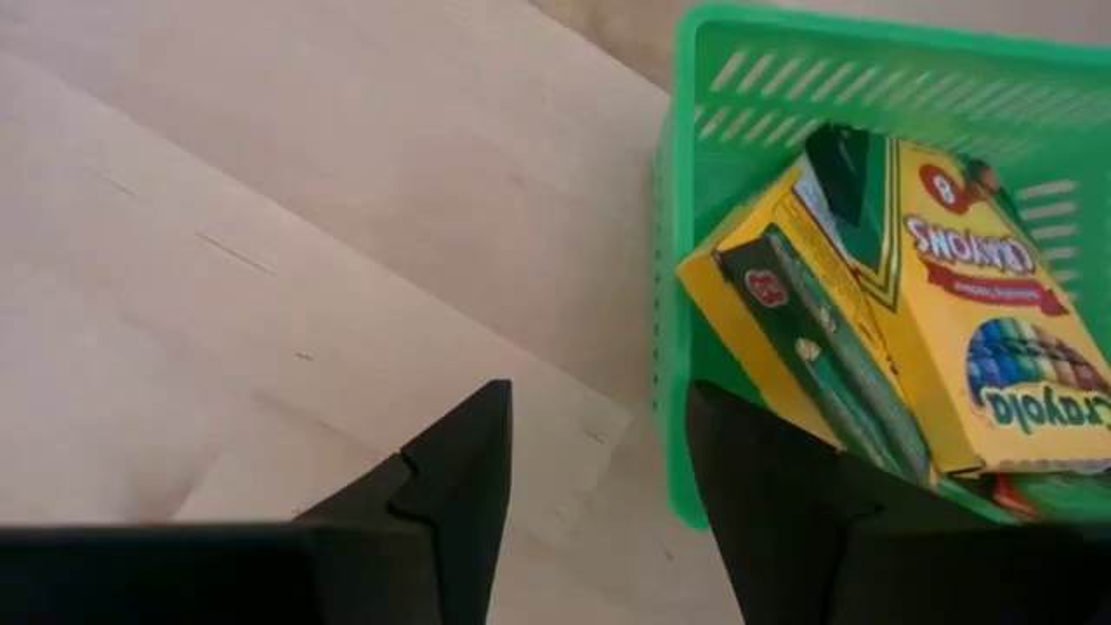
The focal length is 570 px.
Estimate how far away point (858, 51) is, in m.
0.132
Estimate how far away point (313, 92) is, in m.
0.165
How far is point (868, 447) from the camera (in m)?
0.108
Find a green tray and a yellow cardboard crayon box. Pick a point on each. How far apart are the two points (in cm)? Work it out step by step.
Green tray: pixel (1000, 98), depth ≈ 14.7 cm
Yellow cardboard crayon box: pixel (1000, 365), depth ≈ 13.7 cm
Offset in the image plane ≈ 7.0 cm
Depth offset = 14.7 - 13.7 = 1.0 cm
Straight-line distance = √(offset in the image plane² + depth offset²) = √(7.0² + 1.0²) = 7.1 cm
